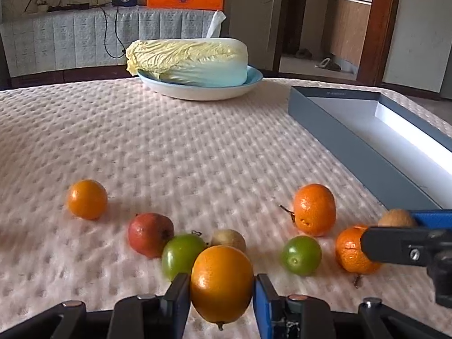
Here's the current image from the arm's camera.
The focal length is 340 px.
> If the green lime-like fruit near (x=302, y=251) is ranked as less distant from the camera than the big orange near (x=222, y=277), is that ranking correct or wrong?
wrong
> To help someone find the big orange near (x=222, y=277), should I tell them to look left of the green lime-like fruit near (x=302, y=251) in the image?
yes
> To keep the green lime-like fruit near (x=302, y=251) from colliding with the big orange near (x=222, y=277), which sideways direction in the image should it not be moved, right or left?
left
